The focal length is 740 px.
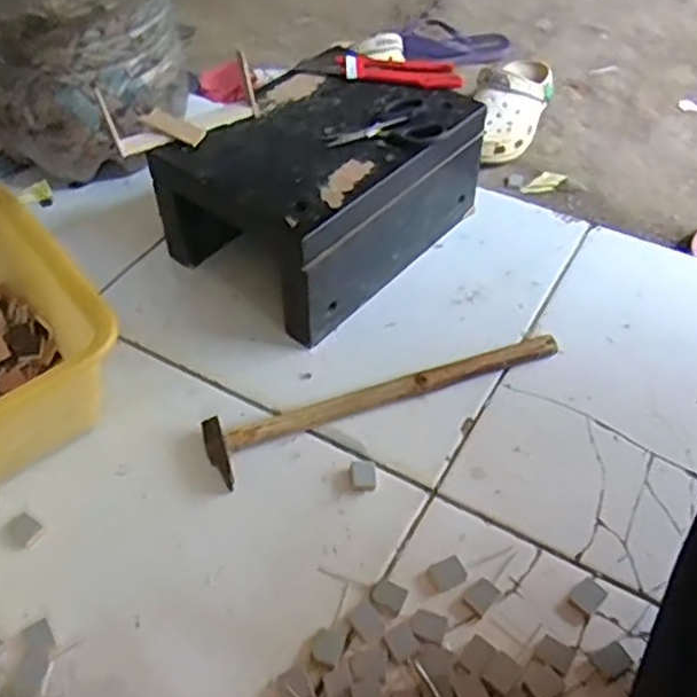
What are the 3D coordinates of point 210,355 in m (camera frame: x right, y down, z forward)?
(-0.131, 0.007, 0.697)

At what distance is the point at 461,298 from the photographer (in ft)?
2.461

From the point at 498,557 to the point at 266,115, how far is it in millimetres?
463

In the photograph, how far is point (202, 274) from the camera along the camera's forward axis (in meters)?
0.770

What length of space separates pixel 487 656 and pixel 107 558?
0.290 metres

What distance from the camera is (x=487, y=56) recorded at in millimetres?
1236

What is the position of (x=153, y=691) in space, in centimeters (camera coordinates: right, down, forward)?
(-13.4, 23.6, 50.7)

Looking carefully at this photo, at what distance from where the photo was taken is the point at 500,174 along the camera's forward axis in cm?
104.1

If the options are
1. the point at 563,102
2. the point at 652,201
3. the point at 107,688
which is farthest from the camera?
the point at 563,102

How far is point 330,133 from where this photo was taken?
0.705 meters

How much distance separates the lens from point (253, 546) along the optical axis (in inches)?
22.60

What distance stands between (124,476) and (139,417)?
6.1 centimetres

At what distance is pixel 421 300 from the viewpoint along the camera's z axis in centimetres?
75.3

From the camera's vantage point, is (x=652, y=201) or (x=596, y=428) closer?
(x=596, y=428)

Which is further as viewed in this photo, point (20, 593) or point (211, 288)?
point (211, 288)

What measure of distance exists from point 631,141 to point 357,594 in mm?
837

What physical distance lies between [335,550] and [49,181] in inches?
22.54

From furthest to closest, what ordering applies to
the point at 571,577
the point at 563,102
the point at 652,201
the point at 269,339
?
the point at 563,102 > the point at 652,201 > the point at 269,339 > the point at 571,577

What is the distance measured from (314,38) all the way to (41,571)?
1.256m

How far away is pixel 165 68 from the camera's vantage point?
821 millimetres

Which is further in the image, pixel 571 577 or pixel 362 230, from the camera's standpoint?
pixel 362 230

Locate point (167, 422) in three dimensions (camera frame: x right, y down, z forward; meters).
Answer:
(-0.159, 0.065, 0.647)

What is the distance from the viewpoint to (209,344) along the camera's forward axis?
70.8 cm
